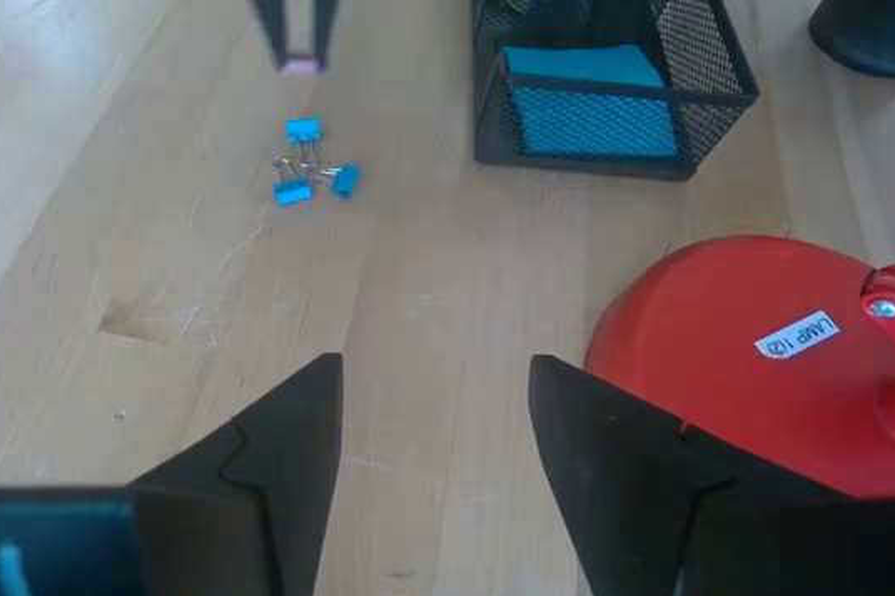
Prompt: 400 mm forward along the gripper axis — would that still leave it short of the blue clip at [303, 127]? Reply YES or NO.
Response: NO

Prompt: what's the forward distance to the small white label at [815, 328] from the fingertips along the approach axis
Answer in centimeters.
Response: 8.6 cm

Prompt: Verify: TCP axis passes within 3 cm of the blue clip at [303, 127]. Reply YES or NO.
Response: NO

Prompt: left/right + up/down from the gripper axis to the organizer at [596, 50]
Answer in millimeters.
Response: right by 109 mm, up by 78 mm

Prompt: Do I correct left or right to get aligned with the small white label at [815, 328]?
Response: right

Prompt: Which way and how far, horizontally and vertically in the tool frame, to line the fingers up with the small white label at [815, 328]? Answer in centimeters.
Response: right by 15.0 cm, down by 2.3 cm

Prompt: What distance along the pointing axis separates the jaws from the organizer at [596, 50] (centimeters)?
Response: 22.6 cm

